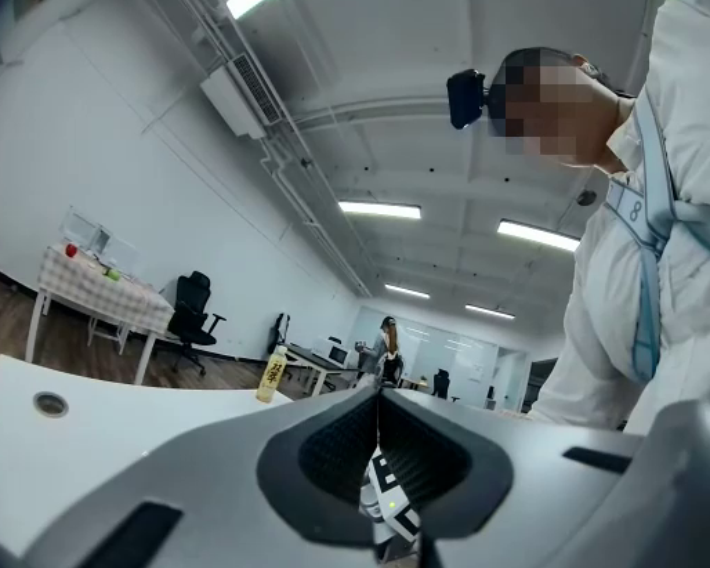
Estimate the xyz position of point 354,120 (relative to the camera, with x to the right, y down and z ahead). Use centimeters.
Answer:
(-5.2, -203.3, 224.1)

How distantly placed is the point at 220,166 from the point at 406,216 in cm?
270.8

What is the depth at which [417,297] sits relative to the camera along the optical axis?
227.95 inches

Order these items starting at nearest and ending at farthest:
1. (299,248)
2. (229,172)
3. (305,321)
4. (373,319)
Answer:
(229,172)
(299,248)
(305,321)
(373,319)

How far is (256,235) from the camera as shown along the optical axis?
3.36 metres

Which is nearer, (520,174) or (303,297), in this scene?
(520,174)

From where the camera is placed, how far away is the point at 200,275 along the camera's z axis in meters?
2.50

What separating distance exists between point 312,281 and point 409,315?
2.81 m

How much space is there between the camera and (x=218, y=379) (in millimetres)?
2373

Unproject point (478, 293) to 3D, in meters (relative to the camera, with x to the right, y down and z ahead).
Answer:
(3.492, 0.260, 5.289)

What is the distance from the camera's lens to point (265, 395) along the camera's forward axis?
0.68 metres

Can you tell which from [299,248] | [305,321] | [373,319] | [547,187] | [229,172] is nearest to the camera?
[547,187]

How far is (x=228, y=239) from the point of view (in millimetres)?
2951

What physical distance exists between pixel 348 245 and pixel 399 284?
1.94m

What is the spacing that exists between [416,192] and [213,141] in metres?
3.10

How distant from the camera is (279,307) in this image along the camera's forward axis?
415.5 cm

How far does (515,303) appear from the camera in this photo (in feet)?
15.83

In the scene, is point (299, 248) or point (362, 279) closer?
point (299, 248)

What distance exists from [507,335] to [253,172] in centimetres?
674.8

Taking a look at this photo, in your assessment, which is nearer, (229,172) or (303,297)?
(229,172)

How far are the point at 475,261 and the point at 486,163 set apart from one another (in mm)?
2462

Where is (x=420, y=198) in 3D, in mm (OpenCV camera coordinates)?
(1079, -1455, 3260)

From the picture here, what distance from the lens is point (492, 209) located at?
8.976ft
